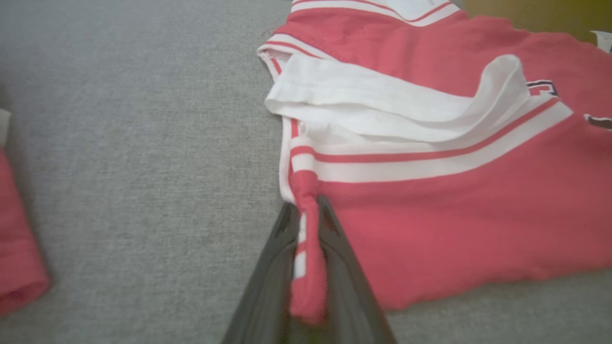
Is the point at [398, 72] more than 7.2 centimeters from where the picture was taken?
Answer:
Yep.
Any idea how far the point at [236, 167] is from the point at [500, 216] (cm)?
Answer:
About 11.9 centimeters.
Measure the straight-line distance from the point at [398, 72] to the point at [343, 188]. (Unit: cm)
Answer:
About 10.0 centimeters.
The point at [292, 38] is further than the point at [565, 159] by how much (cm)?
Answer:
About 3.9 centimeters.
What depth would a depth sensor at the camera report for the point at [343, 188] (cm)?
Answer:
About 10.1 centimeters.
